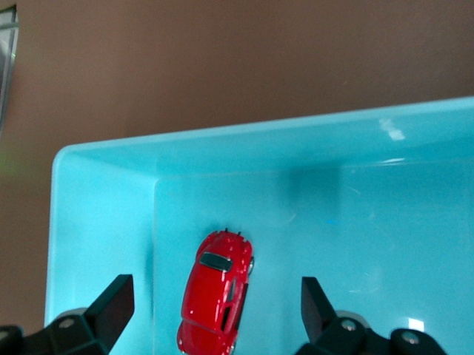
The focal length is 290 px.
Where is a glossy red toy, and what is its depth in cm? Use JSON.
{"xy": [218, 282], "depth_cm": 22.5}
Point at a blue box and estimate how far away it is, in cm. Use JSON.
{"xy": [354, 200], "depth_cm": 23.7}
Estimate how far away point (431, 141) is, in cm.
18.2
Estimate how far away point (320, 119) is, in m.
0.155
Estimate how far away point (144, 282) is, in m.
0.276
